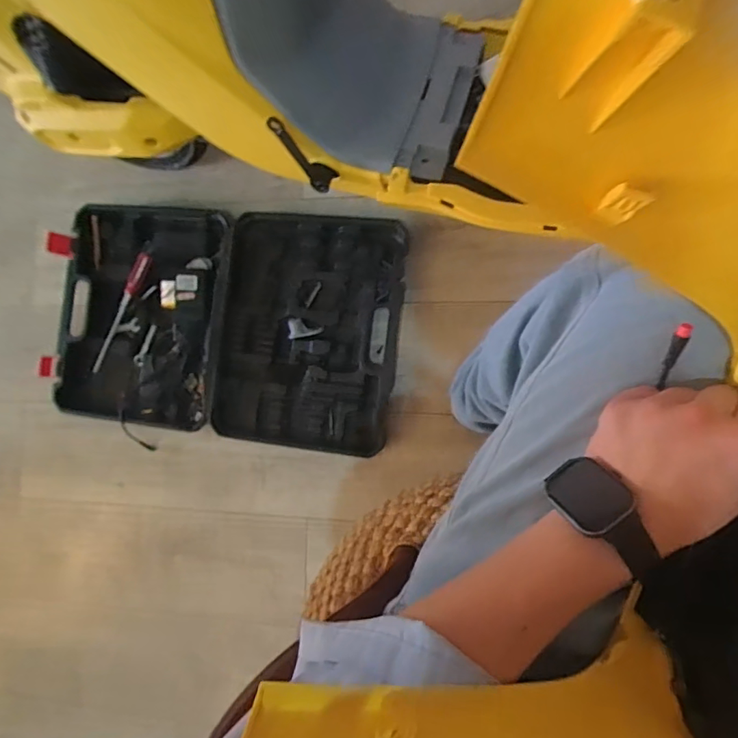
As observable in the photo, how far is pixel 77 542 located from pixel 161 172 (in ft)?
2.229

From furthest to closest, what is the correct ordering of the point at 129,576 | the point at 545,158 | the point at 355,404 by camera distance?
the point at 129,576
the point at 355,404
the point at 545,158

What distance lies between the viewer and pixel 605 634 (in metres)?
0.328

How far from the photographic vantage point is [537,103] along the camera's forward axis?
0.171 meters

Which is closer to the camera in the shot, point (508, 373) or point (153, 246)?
point (508, 373)

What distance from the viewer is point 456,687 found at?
0.272m

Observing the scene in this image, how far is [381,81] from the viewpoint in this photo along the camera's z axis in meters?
0.594

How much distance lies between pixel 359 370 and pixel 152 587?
0.595 metres

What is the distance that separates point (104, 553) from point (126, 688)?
37.7 cm

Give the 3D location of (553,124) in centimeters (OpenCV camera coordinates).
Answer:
(6.7, -8.9, 18.0)

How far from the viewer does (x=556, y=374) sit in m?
0.374

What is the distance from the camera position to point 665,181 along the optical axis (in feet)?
0.652

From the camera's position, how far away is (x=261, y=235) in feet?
2.943

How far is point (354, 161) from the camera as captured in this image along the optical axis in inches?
23.94

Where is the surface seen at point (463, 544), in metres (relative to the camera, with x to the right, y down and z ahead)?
(0.072, 0.133, 0.373)

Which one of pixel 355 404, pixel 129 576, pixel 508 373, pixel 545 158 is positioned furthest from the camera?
pixel 129 576

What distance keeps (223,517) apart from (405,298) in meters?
0.520

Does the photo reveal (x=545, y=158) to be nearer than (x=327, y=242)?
Yes

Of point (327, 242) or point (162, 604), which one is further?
point (162, 604)

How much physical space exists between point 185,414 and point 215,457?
9.4cm

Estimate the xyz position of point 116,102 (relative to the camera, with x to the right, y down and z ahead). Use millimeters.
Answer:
(-348, -368, 683)

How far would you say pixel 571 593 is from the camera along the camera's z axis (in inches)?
11.26

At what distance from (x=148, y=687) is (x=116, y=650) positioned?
13.5cm
